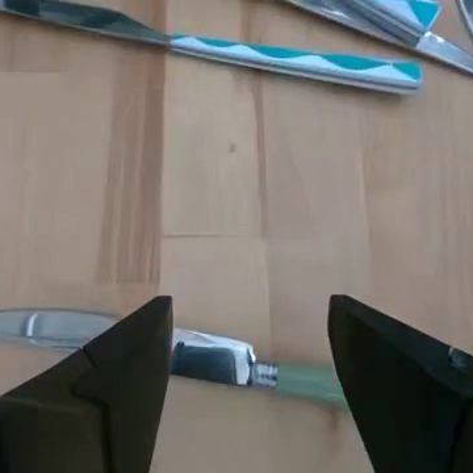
[request] Is the separation between the blade at x=108, y=25 and the tool tip below 4.2 inches?
[reply] nope
[request] whats the distance gripper tips -> the green handle at x=306, y=381
Give it in inches. Number only.
[reply] 2.9
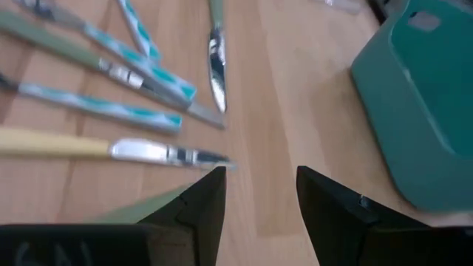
[request] Is the separation between the pale green-handled utensil at x=15, y=26 and the tool tip below 6 inches?
[reply] nope
